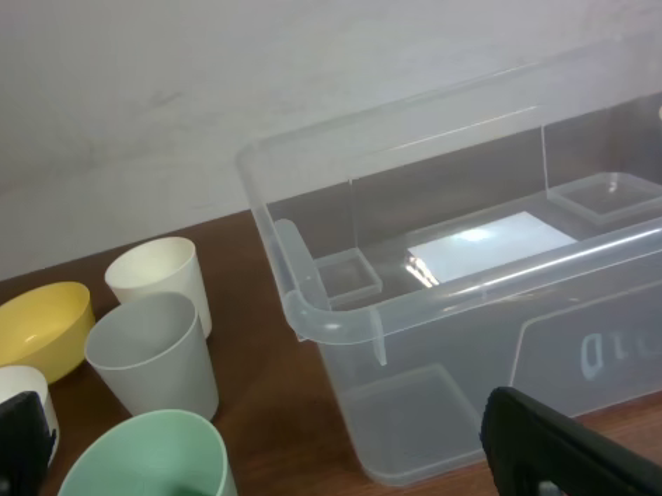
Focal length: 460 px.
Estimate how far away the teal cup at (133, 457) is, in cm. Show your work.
Actual size ≈ 7.0 cm
Edge pixels: (80, 457), (226, 457)
Size in pixels = 226 - 80 = 146 px
Distance = focal length × actual size / size in pixels = 460 × 7.0 / 146 = 22.1 cm
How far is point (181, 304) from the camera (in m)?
0.32
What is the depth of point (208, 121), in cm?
57.2
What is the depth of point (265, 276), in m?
0.47
